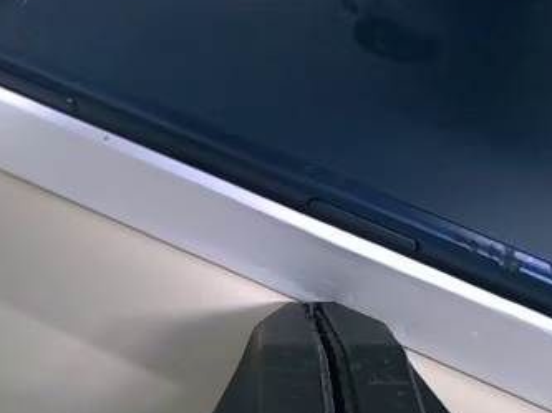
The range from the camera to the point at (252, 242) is 94 mm.
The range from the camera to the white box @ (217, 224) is 94 mm.
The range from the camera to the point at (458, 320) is 90 mm.
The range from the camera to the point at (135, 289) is 100 mm.
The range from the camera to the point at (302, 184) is 94 mm.
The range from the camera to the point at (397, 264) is 87 mm.
